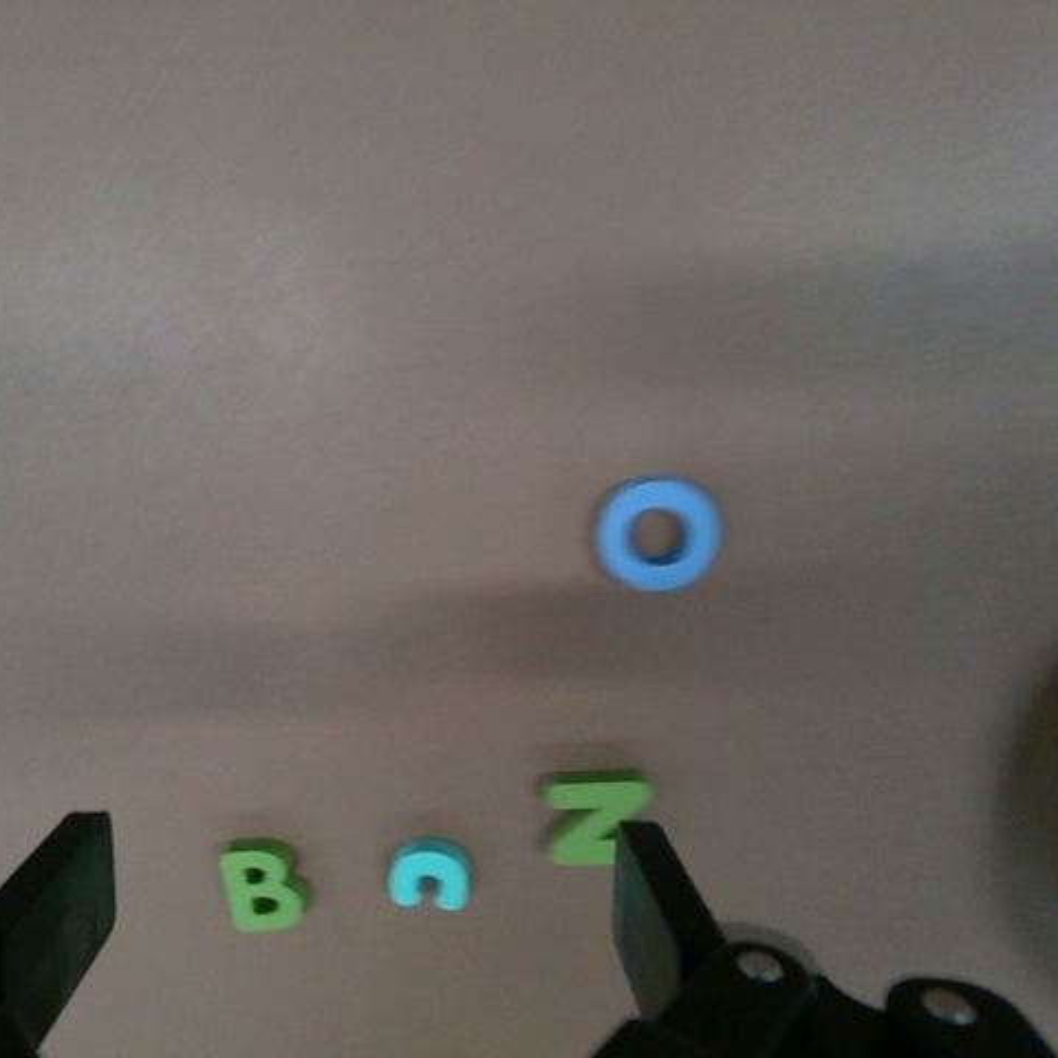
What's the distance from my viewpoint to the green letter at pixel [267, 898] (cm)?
approx. 29.9cm
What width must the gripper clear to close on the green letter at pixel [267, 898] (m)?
approx. 0.026m
